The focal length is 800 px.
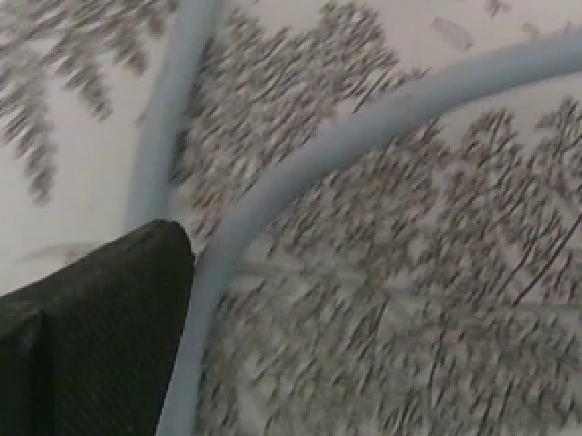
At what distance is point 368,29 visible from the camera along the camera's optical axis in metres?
0.164

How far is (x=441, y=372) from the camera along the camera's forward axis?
0.160 meters

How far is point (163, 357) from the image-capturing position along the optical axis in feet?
0.471

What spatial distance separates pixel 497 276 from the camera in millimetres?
159

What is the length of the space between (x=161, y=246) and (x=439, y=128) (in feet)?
0.198

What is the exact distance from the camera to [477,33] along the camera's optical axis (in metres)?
0.160

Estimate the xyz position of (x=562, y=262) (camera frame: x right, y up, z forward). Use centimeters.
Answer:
(5.5, -0.9, 15.6)

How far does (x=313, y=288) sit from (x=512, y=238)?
42 millimetres

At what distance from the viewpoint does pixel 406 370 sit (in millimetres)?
162

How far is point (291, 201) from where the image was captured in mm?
167

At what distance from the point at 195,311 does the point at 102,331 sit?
5.1 cm

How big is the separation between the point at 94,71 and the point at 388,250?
72 millimetres

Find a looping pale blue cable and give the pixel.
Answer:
(453, 88)

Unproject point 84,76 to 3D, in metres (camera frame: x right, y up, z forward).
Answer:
(-0.043, 0.030, 0.174)

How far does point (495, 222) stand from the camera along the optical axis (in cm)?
15.9
